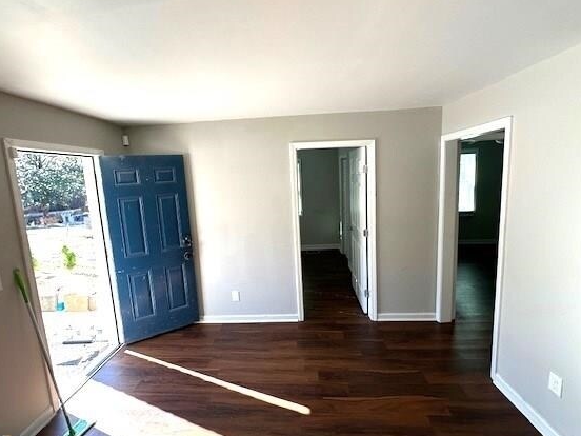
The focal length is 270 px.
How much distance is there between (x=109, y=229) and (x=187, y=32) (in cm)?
219

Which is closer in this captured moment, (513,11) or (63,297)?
(513,11)

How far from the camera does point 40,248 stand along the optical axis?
237cm

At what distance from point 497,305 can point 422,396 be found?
874 millimetres

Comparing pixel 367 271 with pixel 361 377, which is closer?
pixel 361 377

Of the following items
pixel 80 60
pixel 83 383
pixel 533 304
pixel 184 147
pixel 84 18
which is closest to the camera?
pixel 84 18

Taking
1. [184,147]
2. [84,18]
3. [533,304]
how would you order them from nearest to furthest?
[84,18], [533,304], [184,147]

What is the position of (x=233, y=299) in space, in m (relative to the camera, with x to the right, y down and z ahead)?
(-0.67, 0.93, 3.16)

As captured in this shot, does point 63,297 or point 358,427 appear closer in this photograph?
point 358,427

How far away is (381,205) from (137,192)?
2483mm

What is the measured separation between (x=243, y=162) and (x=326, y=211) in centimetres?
325

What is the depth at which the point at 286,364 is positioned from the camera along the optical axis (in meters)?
2.48

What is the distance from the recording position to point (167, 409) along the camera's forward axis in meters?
2.03

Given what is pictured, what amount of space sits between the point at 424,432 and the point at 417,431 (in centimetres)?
4

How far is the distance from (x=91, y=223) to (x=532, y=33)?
137 inches

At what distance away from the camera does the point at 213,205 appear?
297 cm

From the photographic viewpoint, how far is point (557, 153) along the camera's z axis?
155 cm

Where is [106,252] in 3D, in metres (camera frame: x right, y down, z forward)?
(-1.84, 0.33, 2.66)

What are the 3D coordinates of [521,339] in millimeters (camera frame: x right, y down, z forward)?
(1548, 811, 1926)

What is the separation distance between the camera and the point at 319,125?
2780 mm

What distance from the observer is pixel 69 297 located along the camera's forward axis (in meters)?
2.97

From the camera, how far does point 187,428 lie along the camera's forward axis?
188 centimetres

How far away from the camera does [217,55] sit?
4.22 feet
